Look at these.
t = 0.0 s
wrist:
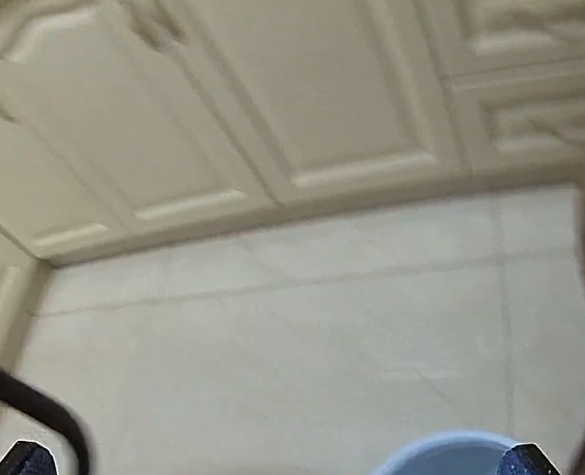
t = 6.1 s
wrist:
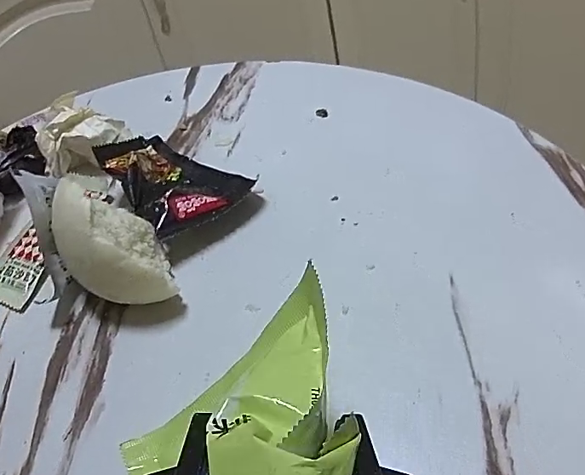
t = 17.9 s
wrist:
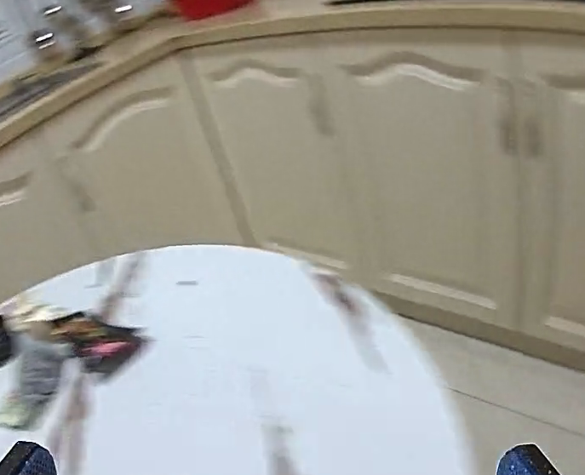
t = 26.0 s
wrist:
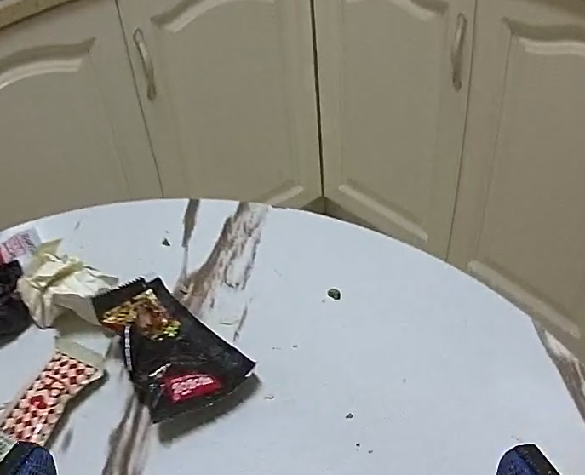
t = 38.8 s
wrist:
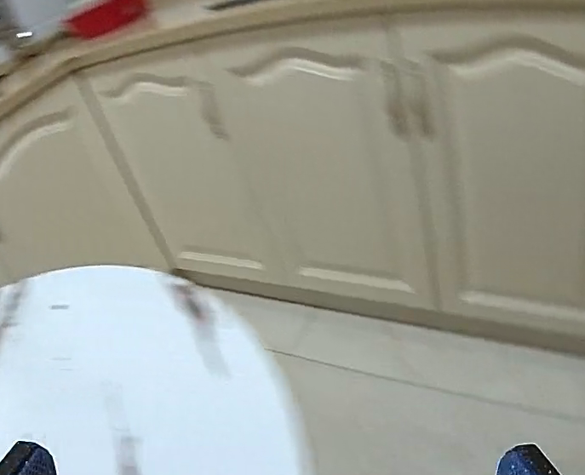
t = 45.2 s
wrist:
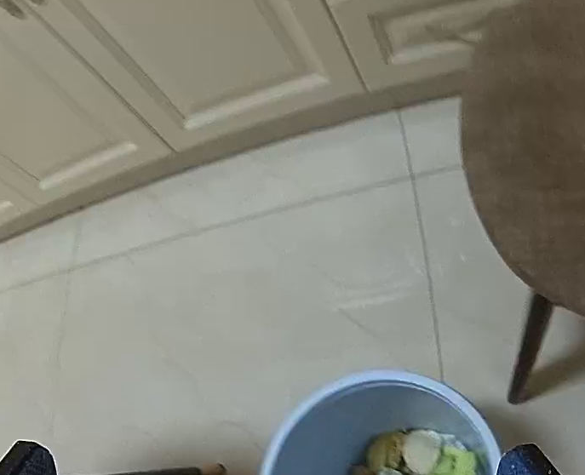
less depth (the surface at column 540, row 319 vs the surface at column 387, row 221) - The surface at column 540, row 319.
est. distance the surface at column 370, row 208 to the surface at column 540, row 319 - 0.518 metres.
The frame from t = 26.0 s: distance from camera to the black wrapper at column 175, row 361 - 0.233 metres.
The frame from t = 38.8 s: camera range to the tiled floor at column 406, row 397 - 1.108 metres.
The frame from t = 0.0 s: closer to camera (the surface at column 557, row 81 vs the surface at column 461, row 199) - The surface at column 557, row 81.
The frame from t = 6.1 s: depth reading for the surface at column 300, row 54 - 1.205 metres.
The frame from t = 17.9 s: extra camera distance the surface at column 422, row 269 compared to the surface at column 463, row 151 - 0.248 metres.
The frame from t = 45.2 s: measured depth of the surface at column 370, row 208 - 0.949 metres.
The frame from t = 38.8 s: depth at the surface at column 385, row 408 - 1.102 metres.
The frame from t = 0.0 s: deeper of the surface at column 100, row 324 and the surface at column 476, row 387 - The surface at column 100, row 324.
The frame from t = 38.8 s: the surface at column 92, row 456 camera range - 0.297 metres.
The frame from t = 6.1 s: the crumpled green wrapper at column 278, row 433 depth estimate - 0.106 metres.
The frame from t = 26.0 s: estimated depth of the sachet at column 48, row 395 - 0.232 metres.
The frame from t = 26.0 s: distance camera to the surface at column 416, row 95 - 1.011 metres.
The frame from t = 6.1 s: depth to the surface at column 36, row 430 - 0.177 metres.
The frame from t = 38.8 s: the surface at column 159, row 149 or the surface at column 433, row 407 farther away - The surface at column 159, row 149.
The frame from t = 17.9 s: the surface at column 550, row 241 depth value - 0.950 metres.
